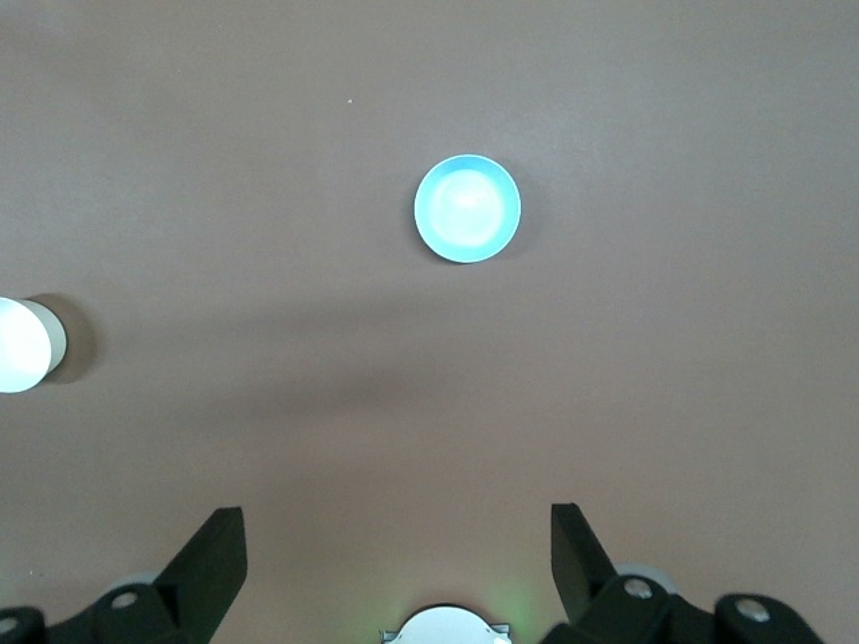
Set the gripper width for the blue bowl at pixel (467,208): how wide is it?
=> 12.3 centimetres
I want to know how far the white bowl at pixel (20,344) is from the camera.
=> 61.5 centimetres
The blue bowl at pixel (467,208) is how far from the camera?
=> 62.0 centimetres
